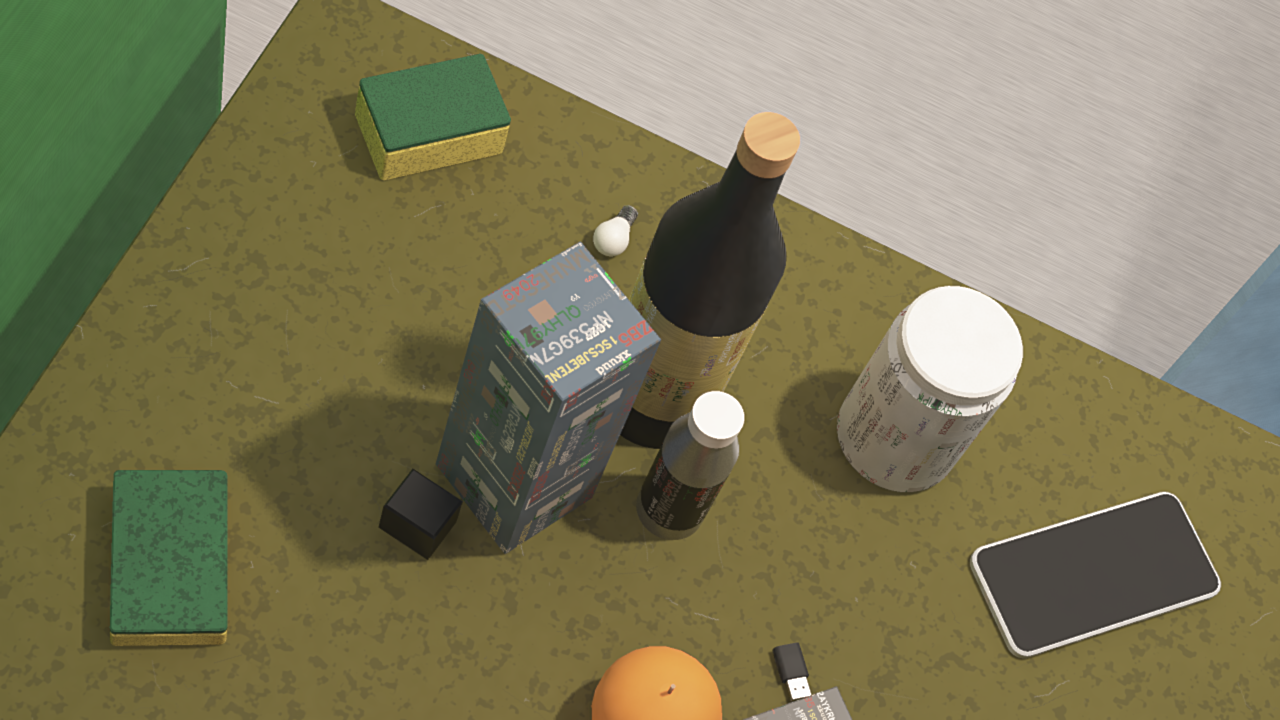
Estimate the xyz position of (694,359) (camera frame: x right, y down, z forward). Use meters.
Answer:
(0.032, 0.000, 1.272)

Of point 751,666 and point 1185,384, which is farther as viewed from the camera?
point 1185,384

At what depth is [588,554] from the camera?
1.335 m

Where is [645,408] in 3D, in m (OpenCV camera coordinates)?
(0.003, 0.030, 1.335)

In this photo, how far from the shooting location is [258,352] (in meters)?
1.354

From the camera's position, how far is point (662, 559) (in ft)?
4.406

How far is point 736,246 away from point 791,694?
29.1cm

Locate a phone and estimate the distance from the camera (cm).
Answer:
(1094, 574), 138.9 cm

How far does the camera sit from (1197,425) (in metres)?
1.467

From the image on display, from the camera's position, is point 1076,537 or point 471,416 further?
point 1076,537

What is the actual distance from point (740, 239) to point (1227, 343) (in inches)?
40.40

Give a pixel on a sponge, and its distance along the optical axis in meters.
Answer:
(169, 558), 1.254 meters

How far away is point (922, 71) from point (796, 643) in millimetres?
1434

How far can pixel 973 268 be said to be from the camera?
99.15 inches

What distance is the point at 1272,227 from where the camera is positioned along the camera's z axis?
2.633 metres

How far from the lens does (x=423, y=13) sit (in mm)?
2532

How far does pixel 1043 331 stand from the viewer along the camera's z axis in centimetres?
147.8

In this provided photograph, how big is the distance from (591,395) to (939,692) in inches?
12.85

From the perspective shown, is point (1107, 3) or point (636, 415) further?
point (1107, 3)
